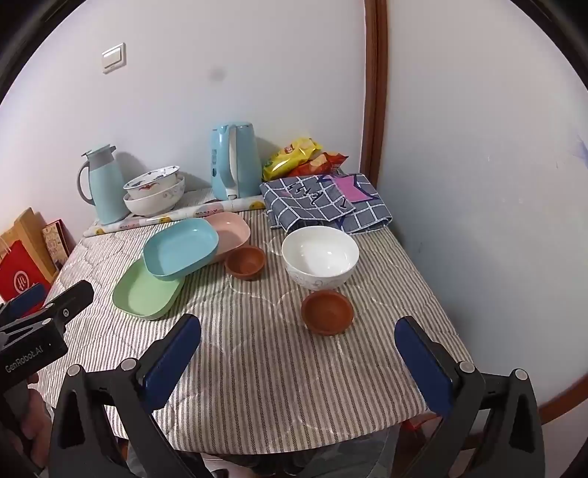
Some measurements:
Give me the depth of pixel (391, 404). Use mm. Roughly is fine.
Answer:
211 mm or so.
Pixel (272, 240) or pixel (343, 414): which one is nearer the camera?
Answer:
It's pixel (343, 414).
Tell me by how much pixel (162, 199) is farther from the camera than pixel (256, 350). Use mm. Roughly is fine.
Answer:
Approximately 234 mm.
